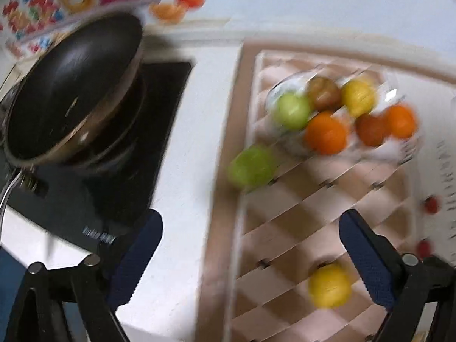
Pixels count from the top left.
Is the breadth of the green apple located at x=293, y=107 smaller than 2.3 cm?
No.
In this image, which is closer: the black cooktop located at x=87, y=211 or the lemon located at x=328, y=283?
The lemon is closer.
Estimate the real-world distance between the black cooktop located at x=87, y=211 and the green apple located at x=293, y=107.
Close to 37.3 cm.
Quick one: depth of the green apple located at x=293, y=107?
32.1 cm.
